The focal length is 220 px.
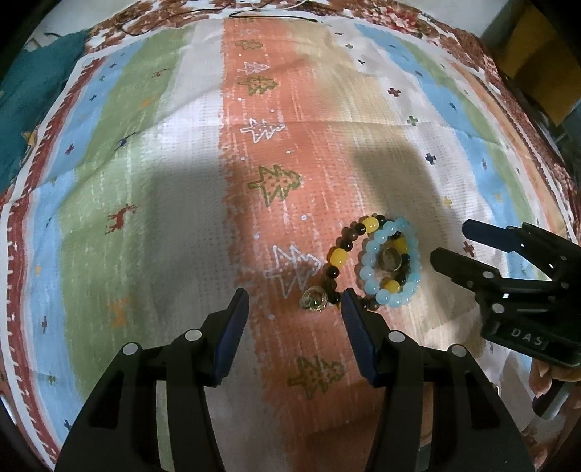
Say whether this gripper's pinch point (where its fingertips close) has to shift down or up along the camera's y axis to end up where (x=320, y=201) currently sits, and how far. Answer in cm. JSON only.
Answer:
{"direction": "up", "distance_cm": 6.6}

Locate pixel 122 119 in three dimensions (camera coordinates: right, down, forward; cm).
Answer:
(-20.9, -14.7, 18.1)

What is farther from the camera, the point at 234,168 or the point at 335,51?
the point at 335,51

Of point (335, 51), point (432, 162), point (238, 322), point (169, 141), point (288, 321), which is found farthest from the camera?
point (335, 51)

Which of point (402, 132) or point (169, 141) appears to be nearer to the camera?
point (169, 141)

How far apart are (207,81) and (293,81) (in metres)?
0.11

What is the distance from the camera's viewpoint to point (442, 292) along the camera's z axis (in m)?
0.17

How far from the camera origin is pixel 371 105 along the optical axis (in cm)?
23.0

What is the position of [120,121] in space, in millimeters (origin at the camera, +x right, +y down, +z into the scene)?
(-212, -143, 179)

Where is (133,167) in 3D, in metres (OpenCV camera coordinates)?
(-0.150, -0.067, 0.160)

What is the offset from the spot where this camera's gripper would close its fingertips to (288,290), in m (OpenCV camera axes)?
(-0.004, 0.001, 0.024)

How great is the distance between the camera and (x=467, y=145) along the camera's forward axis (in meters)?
0.24

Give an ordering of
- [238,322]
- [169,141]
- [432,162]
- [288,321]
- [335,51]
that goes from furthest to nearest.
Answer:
[335,51], [432,162], [169,141], [288,321], [238,322]

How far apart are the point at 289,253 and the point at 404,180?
0.462ft

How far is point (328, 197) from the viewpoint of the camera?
0.591 feet

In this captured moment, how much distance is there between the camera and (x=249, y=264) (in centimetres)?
15.6

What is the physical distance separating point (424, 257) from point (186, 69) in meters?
0.37

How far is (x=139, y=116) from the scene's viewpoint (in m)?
0.18

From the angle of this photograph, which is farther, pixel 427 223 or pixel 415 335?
pixel 427 223

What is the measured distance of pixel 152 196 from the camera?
0.16 meters

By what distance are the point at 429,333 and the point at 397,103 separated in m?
0.28

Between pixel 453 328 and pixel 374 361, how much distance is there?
0.16m

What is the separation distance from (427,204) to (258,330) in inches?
7.69

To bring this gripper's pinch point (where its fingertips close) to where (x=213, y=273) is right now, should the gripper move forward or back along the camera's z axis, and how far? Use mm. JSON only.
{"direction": "forward", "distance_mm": 19}

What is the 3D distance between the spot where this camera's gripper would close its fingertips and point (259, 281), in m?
0.03

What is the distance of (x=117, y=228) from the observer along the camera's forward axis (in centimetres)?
14.7

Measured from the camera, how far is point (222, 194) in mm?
168
